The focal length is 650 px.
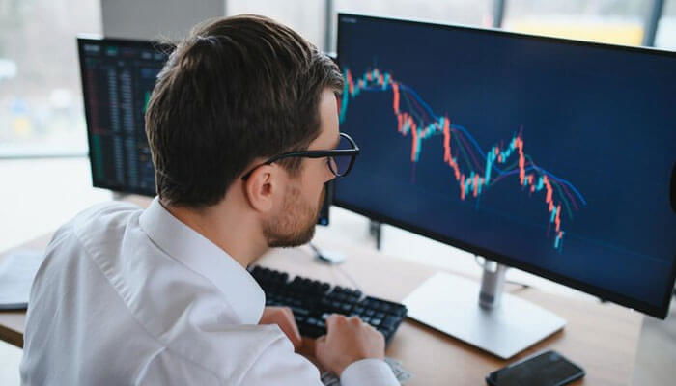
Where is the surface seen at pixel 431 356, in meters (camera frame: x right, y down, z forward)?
(0.17, 0.29, 1.16)

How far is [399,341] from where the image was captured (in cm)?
120

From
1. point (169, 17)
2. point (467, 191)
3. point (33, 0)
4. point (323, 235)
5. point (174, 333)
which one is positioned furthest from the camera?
point (33, 0)

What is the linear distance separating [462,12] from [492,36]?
3.14 m

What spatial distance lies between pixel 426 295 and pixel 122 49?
0.85 metres

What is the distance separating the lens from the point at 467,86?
116 cm

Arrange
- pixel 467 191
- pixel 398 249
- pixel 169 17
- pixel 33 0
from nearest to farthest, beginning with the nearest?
pixel 467 191, pixel 169 17, pixel 398 249, pixel 33 0

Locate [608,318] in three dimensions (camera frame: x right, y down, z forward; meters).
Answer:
(0.54, 0.25, 1.31)

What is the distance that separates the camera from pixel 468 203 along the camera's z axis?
1219mm

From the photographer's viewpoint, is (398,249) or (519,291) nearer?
(519,291)

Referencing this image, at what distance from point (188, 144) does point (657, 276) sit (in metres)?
0.74

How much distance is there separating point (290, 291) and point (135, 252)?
477 millimetres

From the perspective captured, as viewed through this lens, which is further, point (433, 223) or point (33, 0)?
point (33, 0)

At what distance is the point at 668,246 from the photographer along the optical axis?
3.27 ft

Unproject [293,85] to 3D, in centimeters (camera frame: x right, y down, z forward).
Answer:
(-6, -14, 87)

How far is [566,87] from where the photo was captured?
1.04 metres

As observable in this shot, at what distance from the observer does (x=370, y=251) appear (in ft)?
5.09

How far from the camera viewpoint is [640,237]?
1.02 m

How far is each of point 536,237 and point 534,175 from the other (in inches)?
4.6

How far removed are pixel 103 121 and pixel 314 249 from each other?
58cm

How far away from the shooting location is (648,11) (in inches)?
142

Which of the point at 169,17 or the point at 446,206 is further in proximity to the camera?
the point at 169,17

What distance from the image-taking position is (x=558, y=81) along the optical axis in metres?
1.05
